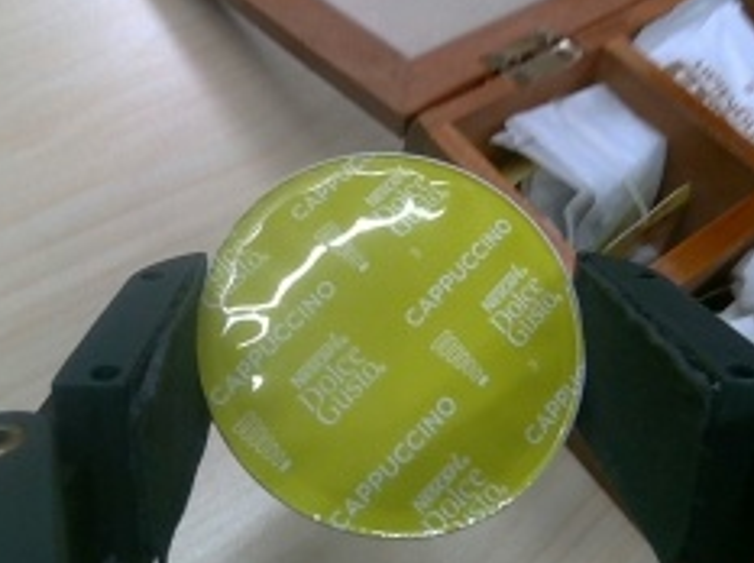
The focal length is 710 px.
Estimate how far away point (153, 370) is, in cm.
7.6
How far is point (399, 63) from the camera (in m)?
0.189
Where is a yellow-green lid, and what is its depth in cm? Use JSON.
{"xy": [393, 354], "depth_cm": 8.9}
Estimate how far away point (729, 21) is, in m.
0.209
